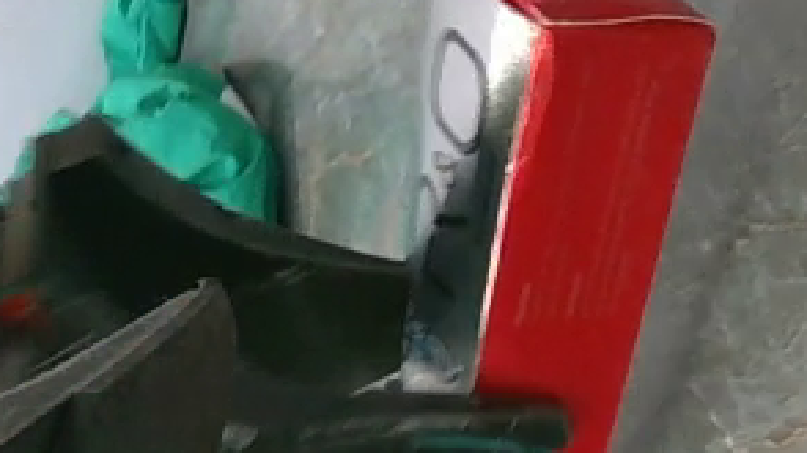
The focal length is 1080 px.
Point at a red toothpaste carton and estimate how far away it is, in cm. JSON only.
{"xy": [566, 64], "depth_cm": 20.9}
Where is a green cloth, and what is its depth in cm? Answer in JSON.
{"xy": [157, 100], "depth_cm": 54.2}
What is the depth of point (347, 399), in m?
0.234
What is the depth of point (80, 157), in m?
0.241
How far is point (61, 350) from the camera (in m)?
0.203
